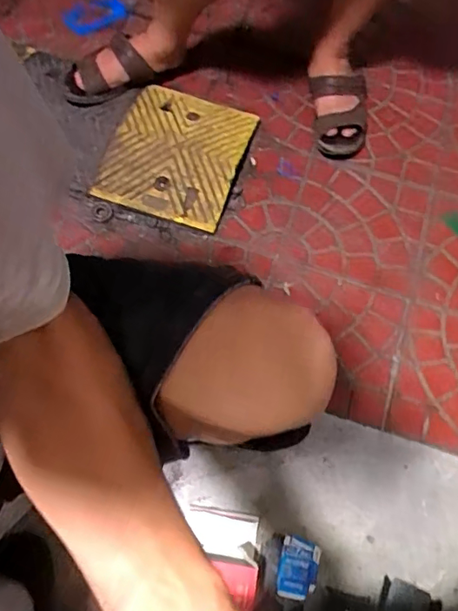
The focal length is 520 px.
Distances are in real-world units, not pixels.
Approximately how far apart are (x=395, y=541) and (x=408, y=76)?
0.94 metres

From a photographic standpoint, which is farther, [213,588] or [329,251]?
[329,251]

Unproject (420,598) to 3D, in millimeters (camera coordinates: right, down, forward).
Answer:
(278, 425, 758)

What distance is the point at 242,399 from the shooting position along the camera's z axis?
357 mm

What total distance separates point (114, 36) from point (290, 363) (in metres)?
0.98

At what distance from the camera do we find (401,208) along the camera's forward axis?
102.9 centimetres

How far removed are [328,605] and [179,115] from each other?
0.91 m

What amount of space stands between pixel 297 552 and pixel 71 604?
1.125ft

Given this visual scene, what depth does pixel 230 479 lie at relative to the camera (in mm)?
810

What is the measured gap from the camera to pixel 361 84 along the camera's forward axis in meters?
1.05

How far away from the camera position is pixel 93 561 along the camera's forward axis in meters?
0.34

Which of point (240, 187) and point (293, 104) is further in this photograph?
point (293, 104)

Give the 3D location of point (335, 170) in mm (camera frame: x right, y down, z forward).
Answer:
(213, -269, 1046)

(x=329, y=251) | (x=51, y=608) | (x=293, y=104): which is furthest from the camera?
(x=293, y=104)

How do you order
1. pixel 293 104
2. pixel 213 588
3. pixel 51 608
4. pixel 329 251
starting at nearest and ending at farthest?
pixel 213 588
pixel 51 608
pixel 329 251
pixel 293 104

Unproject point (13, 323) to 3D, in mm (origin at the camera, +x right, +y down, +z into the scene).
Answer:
(-136, 11, 330)

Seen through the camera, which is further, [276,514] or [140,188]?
[140,188]

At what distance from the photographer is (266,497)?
2.639 feet

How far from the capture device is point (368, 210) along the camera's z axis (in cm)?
100.8

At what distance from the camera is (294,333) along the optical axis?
1.182 ft

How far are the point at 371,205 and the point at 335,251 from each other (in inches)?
4.94

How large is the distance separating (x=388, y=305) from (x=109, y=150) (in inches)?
23.98

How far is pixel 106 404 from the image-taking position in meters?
0.35
